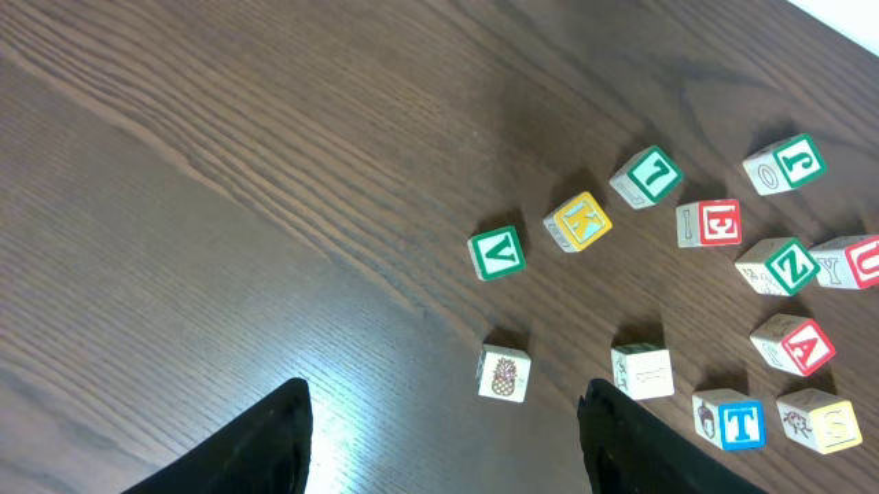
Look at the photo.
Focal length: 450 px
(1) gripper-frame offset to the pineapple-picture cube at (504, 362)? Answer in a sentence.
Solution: It's 4.1 cm right, 12.4 cm down and 15.9 cm forward in the gripper's frame.
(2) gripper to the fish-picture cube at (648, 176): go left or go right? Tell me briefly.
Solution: right
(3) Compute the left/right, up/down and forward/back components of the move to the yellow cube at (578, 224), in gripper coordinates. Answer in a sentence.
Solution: The TCP reaches the yellow cube at (578, 224) after a tool-frame translation of 9.1 cm right, 4.5 cm down and 20.3 cm forward.
